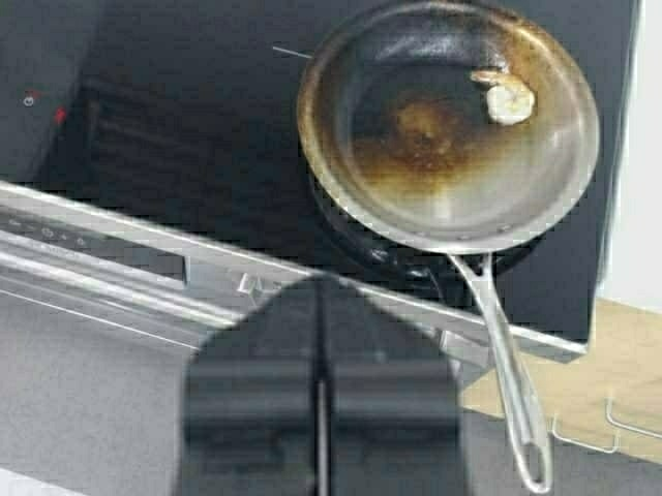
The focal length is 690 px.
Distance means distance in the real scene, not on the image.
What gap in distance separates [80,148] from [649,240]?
0.42 metres

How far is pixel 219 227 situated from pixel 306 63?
0.14m

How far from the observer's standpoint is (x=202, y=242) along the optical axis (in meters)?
0.46

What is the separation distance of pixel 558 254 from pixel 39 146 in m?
0.38

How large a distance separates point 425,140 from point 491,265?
0.343ft

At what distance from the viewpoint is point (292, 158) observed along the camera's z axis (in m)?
0.48

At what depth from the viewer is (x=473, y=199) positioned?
47.1cm

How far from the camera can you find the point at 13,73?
1.615 feet

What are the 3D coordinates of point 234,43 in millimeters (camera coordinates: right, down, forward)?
(-71, -166, 507)

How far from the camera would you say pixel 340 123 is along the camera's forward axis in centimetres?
48.9

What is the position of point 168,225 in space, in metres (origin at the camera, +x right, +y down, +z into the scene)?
(-0.109, -0.027, 0.459)

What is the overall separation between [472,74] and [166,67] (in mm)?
226

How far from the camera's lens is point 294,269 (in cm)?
45.7

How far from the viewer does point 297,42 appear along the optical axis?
0.51m

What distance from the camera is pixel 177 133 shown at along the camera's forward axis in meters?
0.48

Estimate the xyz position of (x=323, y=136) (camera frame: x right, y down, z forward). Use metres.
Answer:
(-0.005, -0.089, 0.468)

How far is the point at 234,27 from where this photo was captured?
1.680ft

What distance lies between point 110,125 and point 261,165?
0.11 metres
